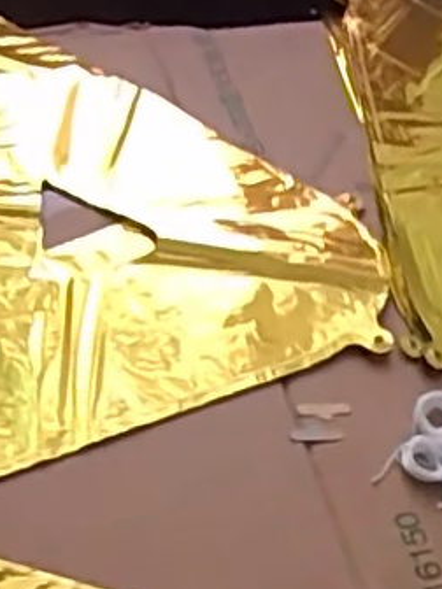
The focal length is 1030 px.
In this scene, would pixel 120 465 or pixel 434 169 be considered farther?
pixel 434 169

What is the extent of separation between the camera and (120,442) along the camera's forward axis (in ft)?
1.618

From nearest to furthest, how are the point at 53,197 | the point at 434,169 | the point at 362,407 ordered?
the point at 362,407 < the point at 53,197 < the point at 434,169

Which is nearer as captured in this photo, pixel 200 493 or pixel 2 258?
pixel 200 493

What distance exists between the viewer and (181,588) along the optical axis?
0.449m

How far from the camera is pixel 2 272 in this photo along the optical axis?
550 mm

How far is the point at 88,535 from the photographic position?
0.457 meters

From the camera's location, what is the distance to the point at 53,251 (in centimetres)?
56.5

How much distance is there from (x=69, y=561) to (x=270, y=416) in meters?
0.130

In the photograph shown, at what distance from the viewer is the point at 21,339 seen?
530mm

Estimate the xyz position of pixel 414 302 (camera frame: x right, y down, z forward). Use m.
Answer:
(0.105, 0.005, 0.580)

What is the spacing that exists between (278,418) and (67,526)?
12.3cm

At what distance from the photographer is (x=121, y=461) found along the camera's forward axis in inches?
19.23

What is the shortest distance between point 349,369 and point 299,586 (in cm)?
12.9

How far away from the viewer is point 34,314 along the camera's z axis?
541mm

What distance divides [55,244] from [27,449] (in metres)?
0.135

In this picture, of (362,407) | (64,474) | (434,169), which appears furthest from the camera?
(434,169)

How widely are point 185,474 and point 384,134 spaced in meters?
0.301

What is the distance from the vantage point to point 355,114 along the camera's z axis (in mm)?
693

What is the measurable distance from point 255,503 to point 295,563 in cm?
3.5

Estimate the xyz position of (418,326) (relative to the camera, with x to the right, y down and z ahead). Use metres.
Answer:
(0.105, 0.018, 0.567)

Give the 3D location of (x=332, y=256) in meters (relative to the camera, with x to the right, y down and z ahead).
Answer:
(0.061, -0.020, 0.587)
